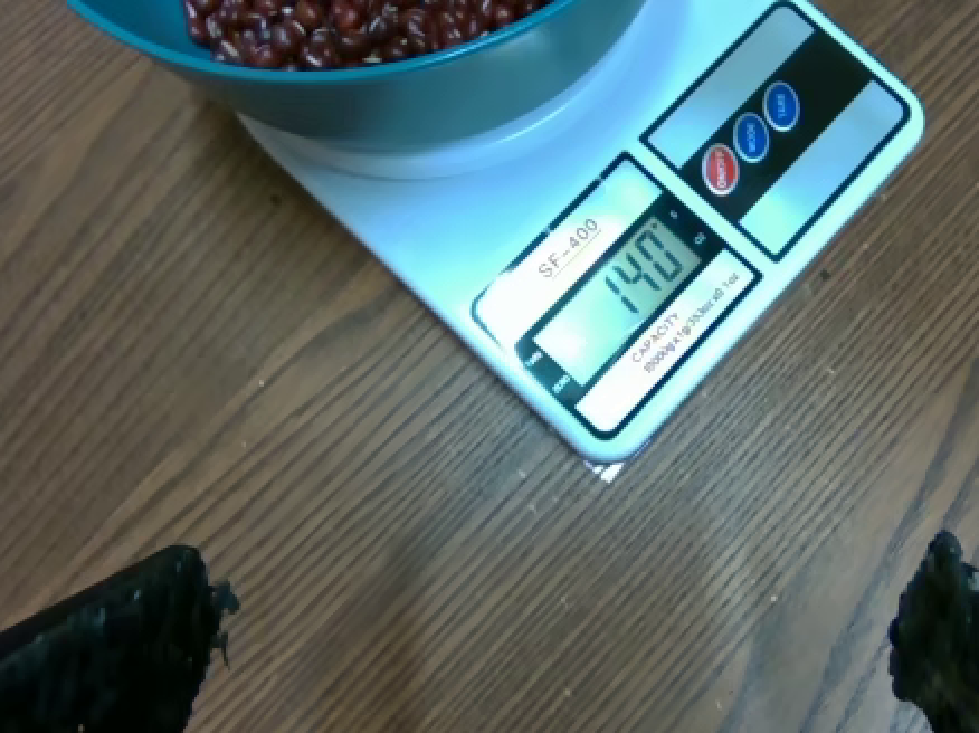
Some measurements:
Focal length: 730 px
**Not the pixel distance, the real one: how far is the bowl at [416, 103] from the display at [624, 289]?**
8 centimeters

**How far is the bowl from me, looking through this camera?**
16 centimeters

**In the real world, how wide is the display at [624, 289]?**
2 centimeters

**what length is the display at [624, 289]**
5 centimeters

